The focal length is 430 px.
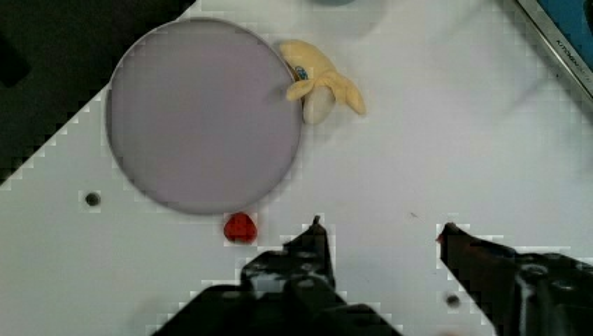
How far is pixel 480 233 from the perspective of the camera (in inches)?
21.96
